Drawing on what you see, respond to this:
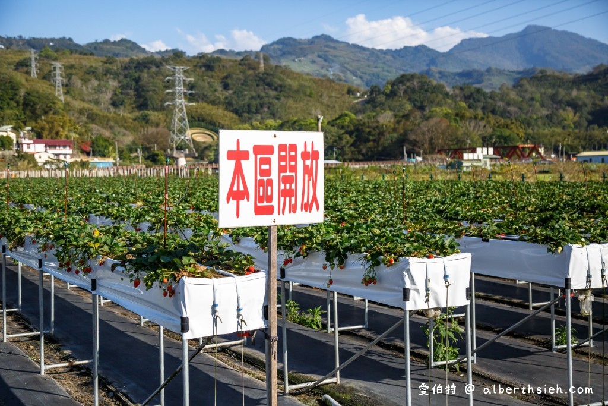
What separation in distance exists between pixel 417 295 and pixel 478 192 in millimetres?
15426

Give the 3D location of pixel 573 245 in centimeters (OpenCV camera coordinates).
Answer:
(383, 61, 904)

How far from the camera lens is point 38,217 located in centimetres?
1288

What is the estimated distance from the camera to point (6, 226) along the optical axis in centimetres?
1220

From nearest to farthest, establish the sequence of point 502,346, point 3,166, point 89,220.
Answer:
1. point 502,346
2. point 89,220
3. point 3,166

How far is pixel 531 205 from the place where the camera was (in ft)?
54.7

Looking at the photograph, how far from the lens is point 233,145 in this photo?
576cm

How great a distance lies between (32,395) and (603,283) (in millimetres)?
8750

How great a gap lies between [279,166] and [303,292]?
11858 mm

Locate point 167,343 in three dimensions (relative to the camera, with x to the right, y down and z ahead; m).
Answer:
(-2.69, 2.78, 12.57)

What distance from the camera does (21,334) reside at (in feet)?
42.7

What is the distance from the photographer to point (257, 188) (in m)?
5.86

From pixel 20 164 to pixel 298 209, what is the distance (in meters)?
78.7

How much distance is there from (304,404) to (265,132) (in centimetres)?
519

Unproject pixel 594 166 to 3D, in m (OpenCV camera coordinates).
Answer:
(24.05, -3.05, 52.75)

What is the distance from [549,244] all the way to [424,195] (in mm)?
12328

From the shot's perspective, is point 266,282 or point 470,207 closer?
point 266,282

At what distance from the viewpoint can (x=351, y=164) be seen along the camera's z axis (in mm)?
76812

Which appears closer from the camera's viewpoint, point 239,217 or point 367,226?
point 239,217

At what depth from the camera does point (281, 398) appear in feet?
32.0

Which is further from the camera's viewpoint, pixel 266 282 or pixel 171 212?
pixel 171 212

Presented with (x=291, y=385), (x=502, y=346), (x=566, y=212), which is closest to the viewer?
(x=291, y=385)

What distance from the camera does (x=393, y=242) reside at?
8.41m
